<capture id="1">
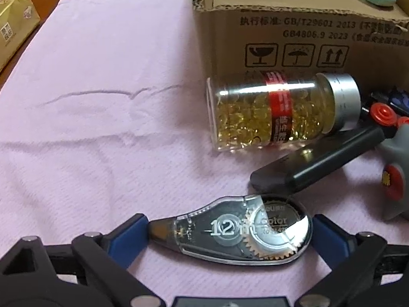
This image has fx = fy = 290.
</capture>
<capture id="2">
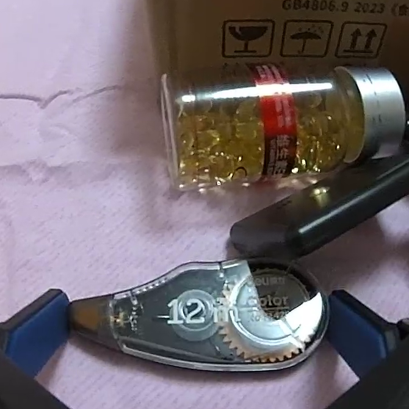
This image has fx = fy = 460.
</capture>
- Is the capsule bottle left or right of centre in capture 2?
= right
